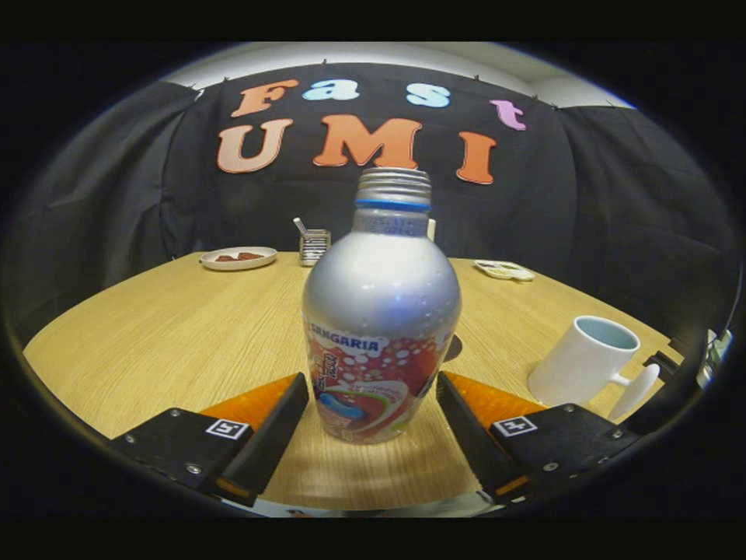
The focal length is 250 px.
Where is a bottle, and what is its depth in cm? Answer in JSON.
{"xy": [380, 311], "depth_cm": 9.2}
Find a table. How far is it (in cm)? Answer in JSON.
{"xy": [171, 334], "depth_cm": 26.7}
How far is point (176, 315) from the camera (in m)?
0.319
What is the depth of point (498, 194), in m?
0.763
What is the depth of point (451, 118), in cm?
67.0
